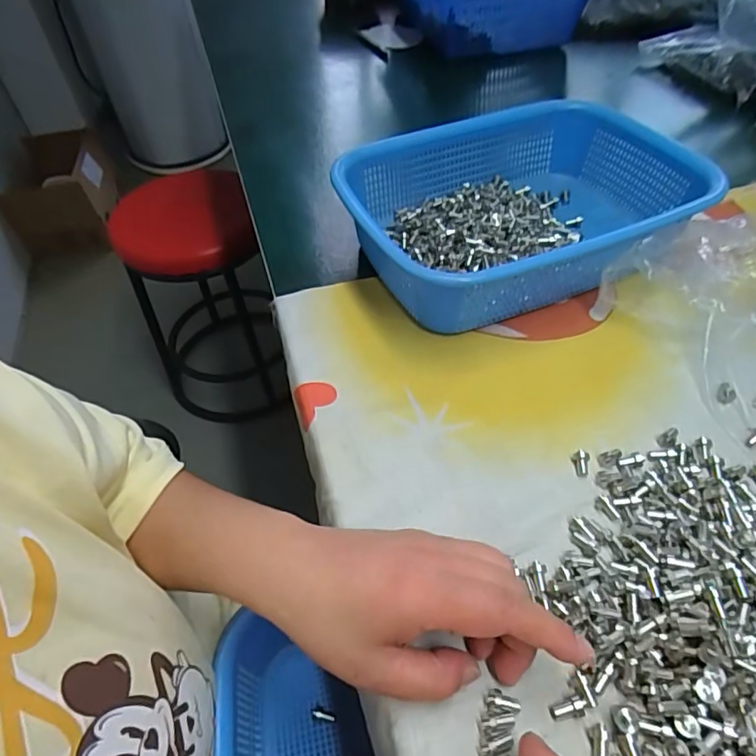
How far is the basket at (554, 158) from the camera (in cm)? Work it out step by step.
Opposite edges: (380, 280), (720, 167)
Physical size ≈ 30.7 cm
Apparent size = √((720 − 380)² + (280 − 167)²) = 358 px
Focal length ≈ 530 px
Distance = focal length × physical size / apparent size = 530 × 30.7 / 358 = 45.4 cm
